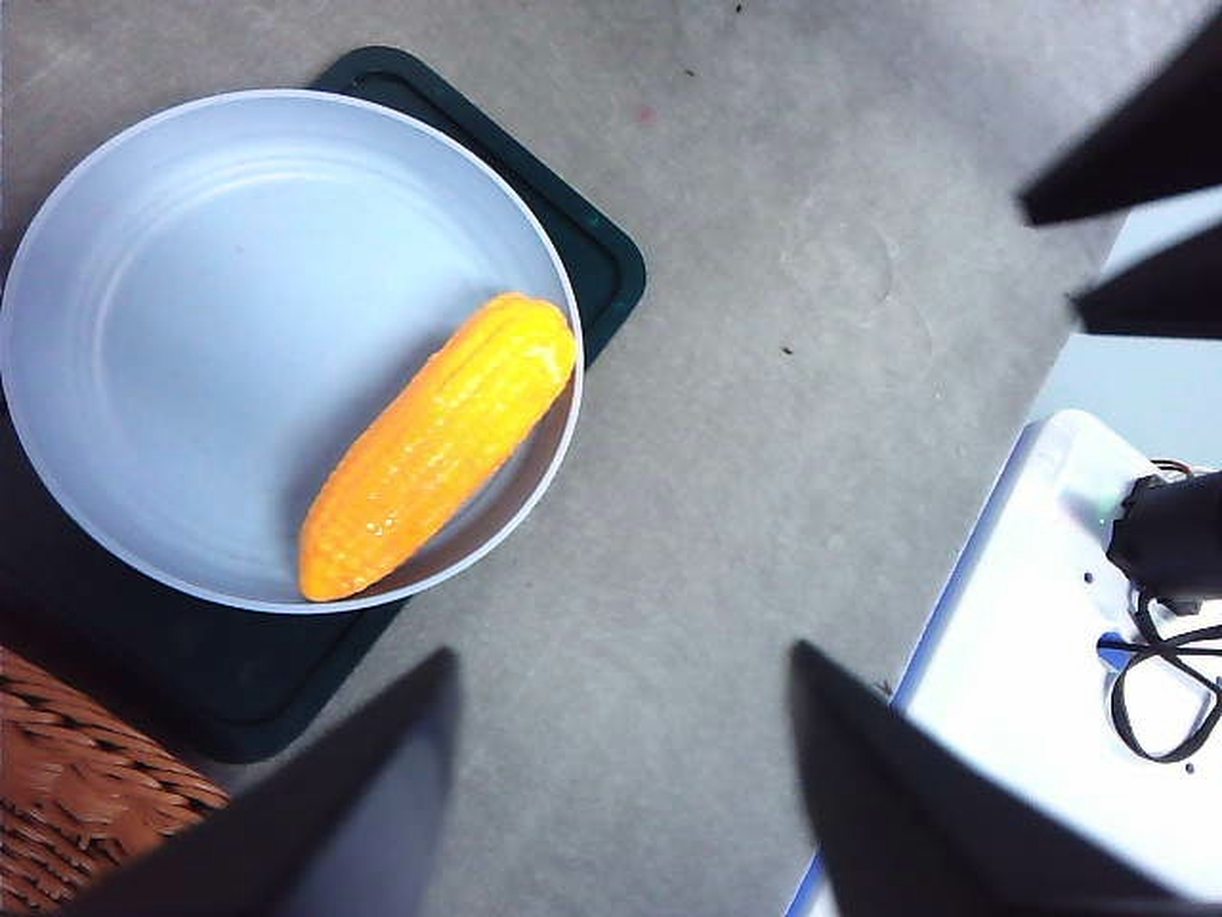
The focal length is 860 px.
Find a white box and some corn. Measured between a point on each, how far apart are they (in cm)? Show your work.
White box: at (1070, 612), depth ≈ 43.4 cm
Corn: at (442, 446), depth ≈ 30.3 cm
Difference across the image ≈ 29.7 cm
Depth difference = 43.4 - 30.3 = 13.1 cm
Distance = √(difference across the image² + depth difference²) = √(29.7² + 13.1²) = 32.5 cm
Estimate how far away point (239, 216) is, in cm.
34.9
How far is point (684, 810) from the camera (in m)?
0.357
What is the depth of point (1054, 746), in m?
0.414
